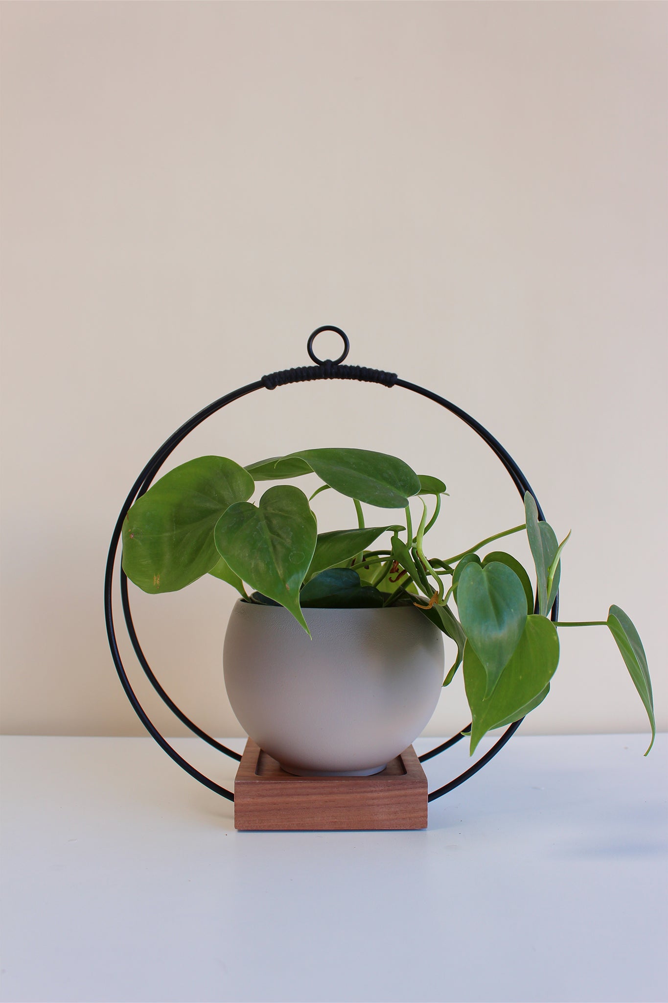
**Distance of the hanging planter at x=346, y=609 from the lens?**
The depth is 56.0 cm.

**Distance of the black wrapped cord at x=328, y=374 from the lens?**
The depth is 57.9 cm.

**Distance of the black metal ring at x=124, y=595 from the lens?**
The depth is 59.7 cm.

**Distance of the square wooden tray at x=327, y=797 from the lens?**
The depth is 56.5 cm.

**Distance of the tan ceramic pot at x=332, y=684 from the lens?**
The depth is 54.9 cm.

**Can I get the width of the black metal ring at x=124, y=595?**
It measures about 26.1 cm.

